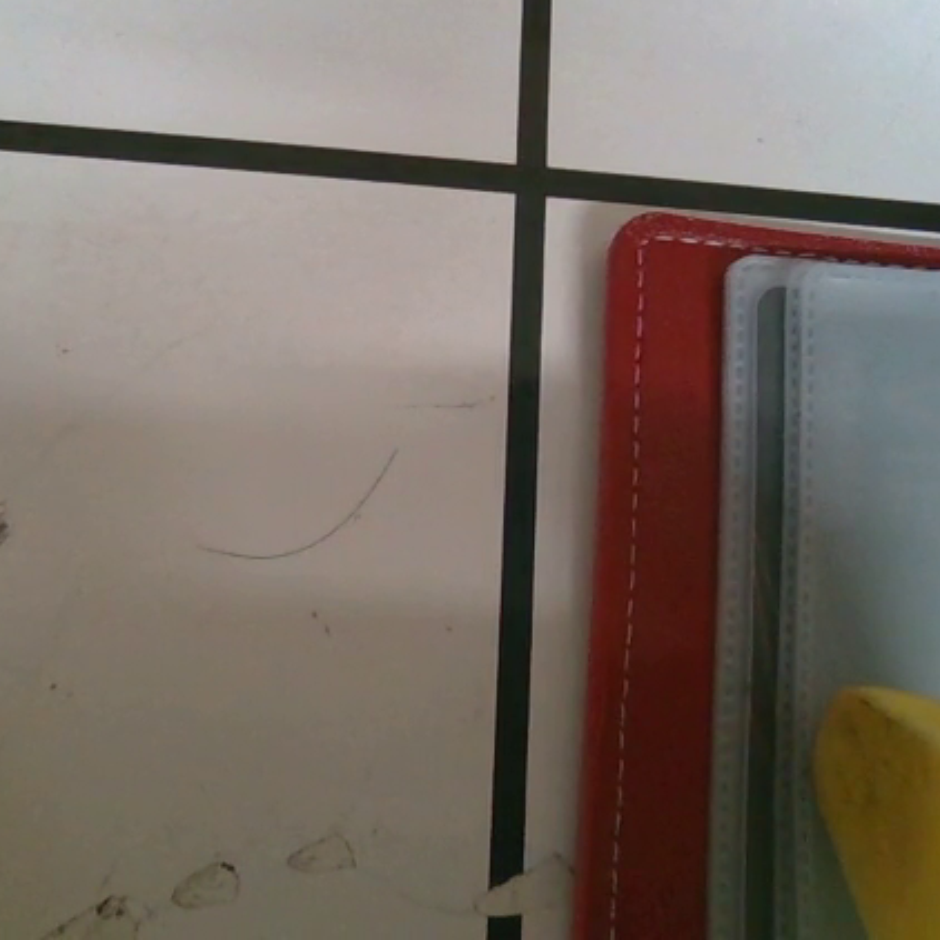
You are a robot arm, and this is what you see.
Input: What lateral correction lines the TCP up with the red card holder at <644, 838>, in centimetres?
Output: right: 2.9 centimetres
